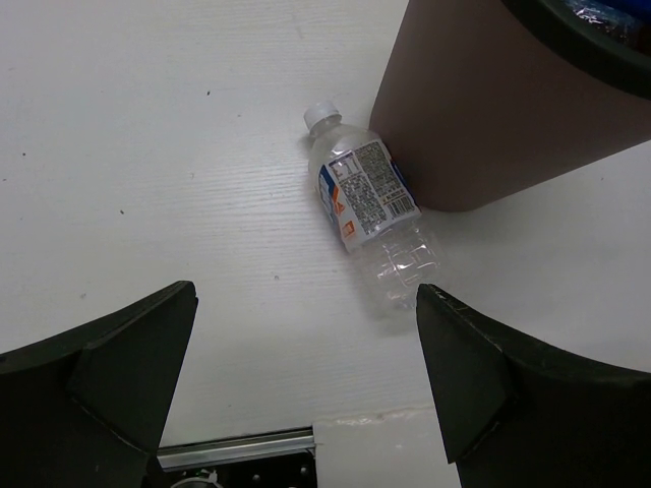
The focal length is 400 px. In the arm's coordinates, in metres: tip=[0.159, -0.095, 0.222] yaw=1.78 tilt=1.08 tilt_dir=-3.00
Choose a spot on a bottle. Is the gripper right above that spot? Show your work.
Bottle: pixel (373, 212)
Where the gripper would land: (282, 310)
Offset right in the image: about 0.068 m
Offset up in the image: about 0.075 m
Image right, in the arm's axes = (cos(yaw), sin(yaw)) = (cos(1.78), sin(1.78)) = (-0.208, 0.978)
Image up, in the arm's axes = (-sin(yaw), cos(yaw)) = (-0.978, -0.208)
Move = offset right * image right + offset up * image up = 0.068 * (-0.208, 0.978) + 0.075 * (-0.978, -0.208) = (-0.087, 0.051) m
Target = tip + move = (0.159, -0.095) + (-0.087, 0.051) = (0.072, -0.044) m
Length of the move = sqrt((-0.087)^2 + 0.051^2) = 0.101 m
Lined up (within 0.02 m)? 0.101 >= 0.02, so no
